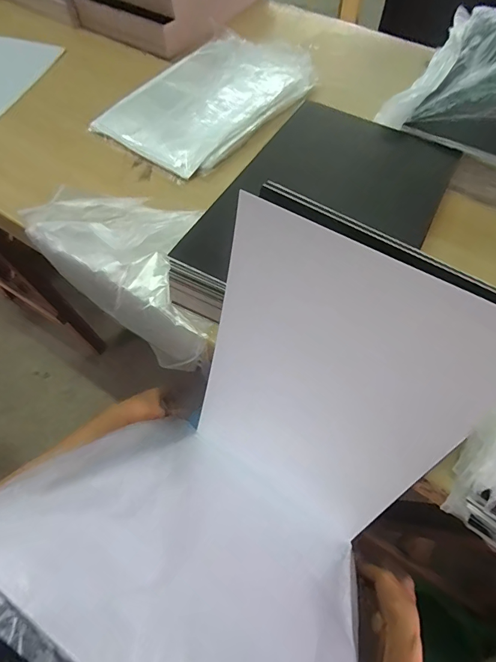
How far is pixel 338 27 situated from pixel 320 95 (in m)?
0.27

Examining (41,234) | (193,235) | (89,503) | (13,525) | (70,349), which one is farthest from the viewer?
(70,349)

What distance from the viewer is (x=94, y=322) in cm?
154.8

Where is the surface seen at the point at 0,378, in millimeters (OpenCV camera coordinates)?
(-989, 189, 1516)

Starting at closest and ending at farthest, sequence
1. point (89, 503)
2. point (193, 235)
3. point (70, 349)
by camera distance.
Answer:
point (89, 503)
point (193, 235)
point (70, 349)

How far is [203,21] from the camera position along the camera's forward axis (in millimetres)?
852

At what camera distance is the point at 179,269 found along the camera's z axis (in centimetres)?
44.8

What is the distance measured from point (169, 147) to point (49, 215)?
0.746ft

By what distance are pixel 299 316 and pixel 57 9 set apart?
1.31 metres

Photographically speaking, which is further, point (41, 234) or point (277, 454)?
point (41, 234)

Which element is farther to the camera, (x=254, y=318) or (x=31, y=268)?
(x=31, y=268)

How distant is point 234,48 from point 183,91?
0.18 m

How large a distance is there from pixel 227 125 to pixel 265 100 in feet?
0.34

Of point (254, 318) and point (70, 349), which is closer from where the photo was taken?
point (254, 318)

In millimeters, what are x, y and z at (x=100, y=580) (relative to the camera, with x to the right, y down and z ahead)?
(-83, 140, 212)

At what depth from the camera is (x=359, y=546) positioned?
60.0cm

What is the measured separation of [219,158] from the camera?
0.62 m

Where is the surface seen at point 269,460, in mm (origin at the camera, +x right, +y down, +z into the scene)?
(28, 166, 485)

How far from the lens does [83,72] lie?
2.677 ft

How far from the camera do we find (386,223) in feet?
1.75

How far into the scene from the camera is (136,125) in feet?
2.17

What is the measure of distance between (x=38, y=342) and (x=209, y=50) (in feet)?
4.15

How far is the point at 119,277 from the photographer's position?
501mm
